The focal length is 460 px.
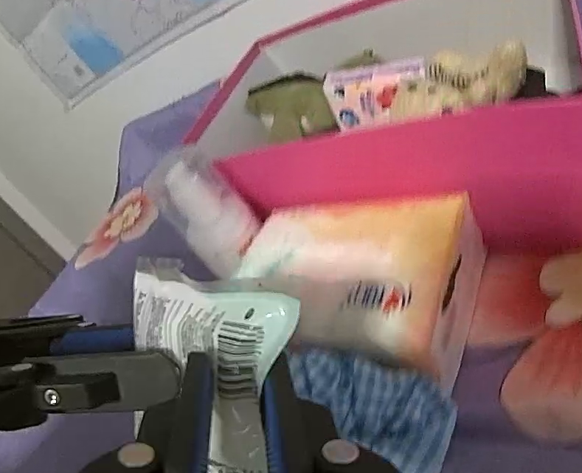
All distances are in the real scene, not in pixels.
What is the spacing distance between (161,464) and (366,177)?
0.183 metres

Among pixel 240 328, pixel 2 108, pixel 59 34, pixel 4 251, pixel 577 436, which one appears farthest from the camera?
pixel 4 251

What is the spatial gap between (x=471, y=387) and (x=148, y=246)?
1.234ft

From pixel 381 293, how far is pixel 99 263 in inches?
16.53

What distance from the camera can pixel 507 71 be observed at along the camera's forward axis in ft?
0.744

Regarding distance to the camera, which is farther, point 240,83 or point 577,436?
point 240,83

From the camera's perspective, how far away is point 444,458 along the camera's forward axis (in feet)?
0.562

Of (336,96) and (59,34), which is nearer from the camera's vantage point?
(336,96)

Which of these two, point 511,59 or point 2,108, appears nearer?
point 511,59

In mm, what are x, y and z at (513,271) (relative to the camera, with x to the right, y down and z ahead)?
(118, 17, 219)

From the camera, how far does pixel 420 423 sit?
0.538 feet

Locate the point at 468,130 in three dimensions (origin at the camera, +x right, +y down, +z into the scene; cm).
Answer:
(7.6, -4.5, 17.9)

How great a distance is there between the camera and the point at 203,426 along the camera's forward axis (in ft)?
0.278

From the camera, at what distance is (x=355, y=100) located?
0.308 m

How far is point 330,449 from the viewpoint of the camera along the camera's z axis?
3.10 inches

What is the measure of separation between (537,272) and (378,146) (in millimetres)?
105

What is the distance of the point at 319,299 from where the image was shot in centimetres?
20.2

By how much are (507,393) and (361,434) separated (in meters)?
0.068

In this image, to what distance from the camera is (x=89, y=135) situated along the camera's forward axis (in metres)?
0.843

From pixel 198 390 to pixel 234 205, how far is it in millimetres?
185

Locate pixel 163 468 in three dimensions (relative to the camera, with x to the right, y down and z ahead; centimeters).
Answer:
(-2.2, 4.2, 7.1)

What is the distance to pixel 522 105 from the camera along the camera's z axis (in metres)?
0.156

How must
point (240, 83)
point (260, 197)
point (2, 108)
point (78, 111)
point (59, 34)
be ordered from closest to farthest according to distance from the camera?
point (260, 197) < point (240, 83) < point (59, 34) < point (78, 111) < point (2, 108)
